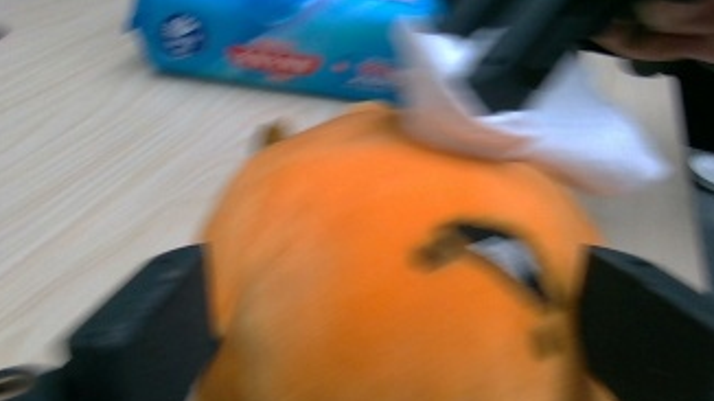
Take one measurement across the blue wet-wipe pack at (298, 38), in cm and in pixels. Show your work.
True span ≈ 16.5 cm
Endpoints: (141, 38), (388, 38)
Apparent span = 388 - 141 = 247 px
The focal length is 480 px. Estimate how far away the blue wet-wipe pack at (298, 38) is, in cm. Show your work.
Distance = focal length × true span / apparent span = 480 × 16.5 / 247 = 32.1 cm
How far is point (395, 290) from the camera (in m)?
0.089
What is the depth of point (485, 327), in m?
0.090
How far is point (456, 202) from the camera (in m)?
0.106
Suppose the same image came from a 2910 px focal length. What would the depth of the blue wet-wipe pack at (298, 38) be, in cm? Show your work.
Distance = focal length × true span / apparent span = 2910 × 16.5 / 247 = 194.4 cm
